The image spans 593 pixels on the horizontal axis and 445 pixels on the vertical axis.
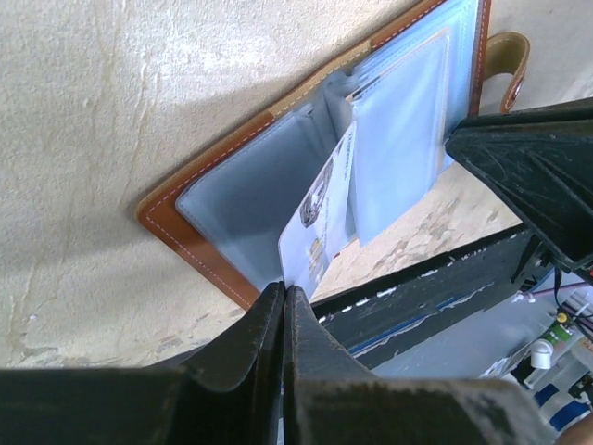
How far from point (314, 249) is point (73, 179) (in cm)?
8.0

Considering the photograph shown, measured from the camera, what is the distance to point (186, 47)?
0.12 m

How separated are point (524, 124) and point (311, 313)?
0.433 ft

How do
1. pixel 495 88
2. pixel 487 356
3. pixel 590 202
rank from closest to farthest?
1. pixel 590 202
2. pixel 495 88
3. pixel 487 356

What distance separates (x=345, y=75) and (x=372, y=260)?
13.9 cm

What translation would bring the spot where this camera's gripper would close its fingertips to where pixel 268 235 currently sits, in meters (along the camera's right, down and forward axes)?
(-0.008, -0.020, 0.023)

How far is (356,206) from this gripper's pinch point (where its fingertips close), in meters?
0.06

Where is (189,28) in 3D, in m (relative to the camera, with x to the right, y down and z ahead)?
(-0.030, -0.054, 0.112)

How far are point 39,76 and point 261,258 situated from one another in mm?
106

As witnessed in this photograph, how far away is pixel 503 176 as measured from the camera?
0.18 m

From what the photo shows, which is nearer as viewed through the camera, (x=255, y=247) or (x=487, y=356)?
(x=255, y=247)

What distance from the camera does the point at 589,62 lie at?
24.4 centimetres

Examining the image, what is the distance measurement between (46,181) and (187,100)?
0.05 meters

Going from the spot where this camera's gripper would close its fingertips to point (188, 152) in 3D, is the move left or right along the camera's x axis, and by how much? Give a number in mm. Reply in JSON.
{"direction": "left", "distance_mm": 33}

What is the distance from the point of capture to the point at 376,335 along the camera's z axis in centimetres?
32.1

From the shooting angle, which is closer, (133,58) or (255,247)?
(133,58)

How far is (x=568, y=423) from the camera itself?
1.26m

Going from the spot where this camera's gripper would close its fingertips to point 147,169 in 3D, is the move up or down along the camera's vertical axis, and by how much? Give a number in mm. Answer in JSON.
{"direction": "up", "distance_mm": 43}

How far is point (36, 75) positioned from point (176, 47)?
36mm

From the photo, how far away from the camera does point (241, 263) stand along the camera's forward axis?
0.17 m

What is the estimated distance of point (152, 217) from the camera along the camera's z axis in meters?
0.14

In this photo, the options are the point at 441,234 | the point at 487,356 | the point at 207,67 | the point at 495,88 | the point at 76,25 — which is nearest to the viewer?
the point at 76,25

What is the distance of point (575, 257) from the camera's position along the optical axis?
0.567ft

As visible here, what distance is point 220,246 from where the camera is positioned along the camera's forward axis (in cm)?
15.9

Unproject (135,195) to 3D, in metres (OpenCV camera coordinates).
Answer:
(-0.054, -0.009, 0.135)

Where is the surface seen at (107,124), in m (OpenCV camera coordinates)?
(-0.055, -0.028, 0.116)

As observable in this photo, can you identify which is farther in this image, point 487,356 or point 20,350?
point 487,356
